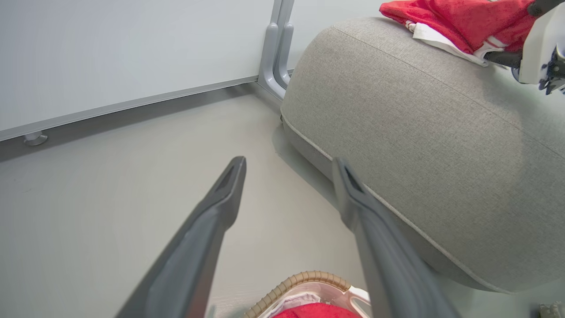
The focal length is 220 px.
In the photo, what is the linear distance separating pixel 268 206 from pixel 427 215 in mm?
293

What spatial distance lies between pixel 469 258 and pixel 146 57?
2.261ft

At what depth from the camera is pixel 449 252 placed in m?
0.349

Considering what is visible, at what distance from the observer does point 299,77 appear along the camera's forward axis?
0.437 metres

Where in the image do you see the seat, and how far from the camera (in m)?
(419, 132), 0.316 m

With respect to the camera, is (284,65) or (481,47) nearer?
(481,47)

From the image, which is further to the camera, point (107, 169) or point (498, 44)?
point (107, 169)

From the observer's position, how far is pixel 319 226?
0.459 meters

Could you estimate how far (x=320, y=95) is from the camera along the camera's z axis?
0.406 m

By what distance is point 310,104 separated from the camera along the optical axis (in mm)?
429

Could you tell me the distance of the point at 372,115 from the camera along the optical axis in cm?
35.2

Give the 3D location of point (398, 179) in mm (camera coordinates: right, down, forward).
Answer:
(195, 48, 360)

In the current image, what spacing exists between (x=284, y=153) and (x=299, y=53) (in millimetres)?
408

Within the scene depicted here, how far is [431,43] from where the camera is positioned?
1.120ft

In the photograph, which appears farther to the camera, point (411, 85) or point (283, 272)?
point (283, 272)

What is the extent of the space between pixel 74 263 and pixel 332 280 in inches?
14.69

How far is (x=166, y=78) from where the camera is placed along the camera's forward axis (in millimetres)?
490

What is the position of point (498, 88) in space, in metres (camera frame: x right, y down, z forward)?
(0.307, -0.089, 0.292)
